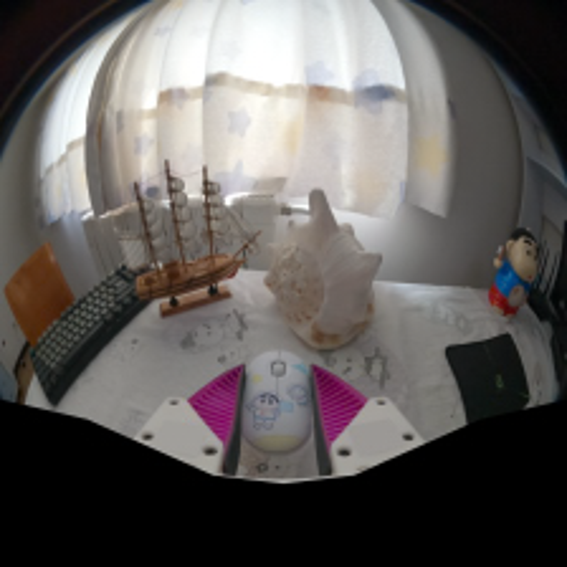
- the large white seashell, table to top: 17 cm
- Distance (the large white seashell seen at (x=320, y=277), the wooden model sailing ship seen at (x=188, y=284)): 20 cm
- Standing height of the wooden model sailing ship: 20 cm
